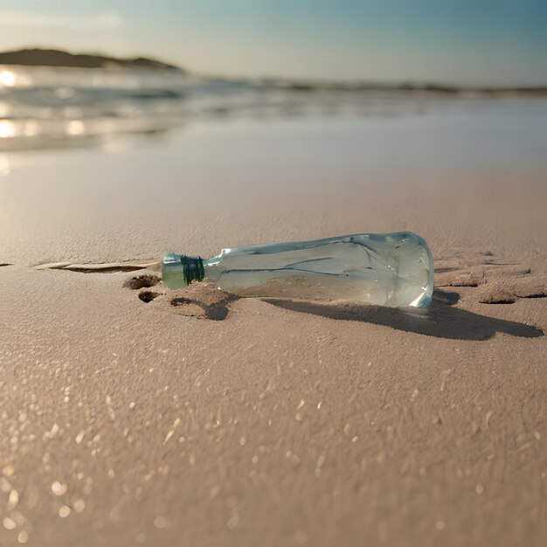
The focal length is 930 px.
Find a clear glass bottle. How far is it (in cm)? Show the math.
Position in the image: (319, 268)
Endpoints: (162, 271), (432, 268)
Apparent size = √((432 - 162)² + (271 - 268)²) = 270 px
Real size ≈ 21.5 cm
Distance from the camera = focal length · real size / apparent size = 930 · 21.5 / 270 = 74.1 cm
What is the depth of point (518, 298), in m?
0.759
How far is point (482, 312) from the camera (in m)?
0.729
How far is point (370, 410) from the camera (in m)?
0.581
